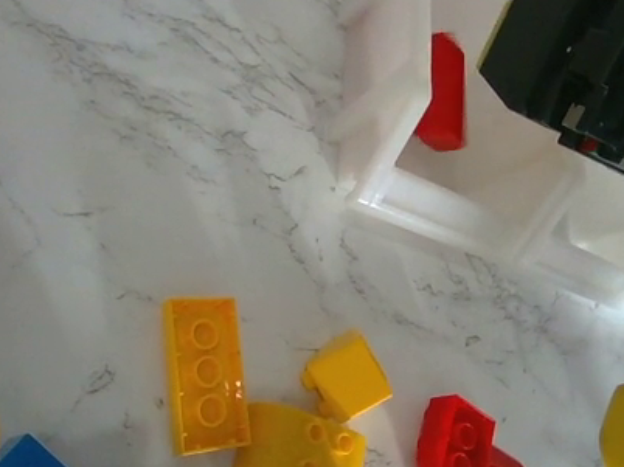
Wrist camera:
Input: The yellow brick seen at [346, 376]: how wide in centimeters? Roughly is fine. Answer in JSON.
Output: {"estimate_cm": 3}
Input: how long the yellow lego seen at [208, 404] is in centimeters? Roughly is fine. Answer in JSON.
Output: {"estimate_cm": 6}
Input: Need the farther of the red lego seen at [440, 131] and the yellow lego seen at [208, 404] from the camera. Answer in JSON.
Output: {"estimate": "red lego"}
Input: How far would I have to move to get from the red lego seen at [440, 131] to the yellow brick seen at [346, 376] in a straight line in centimeters? Roughly is fine. Answer in JSON.
Output: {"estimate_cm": 16}
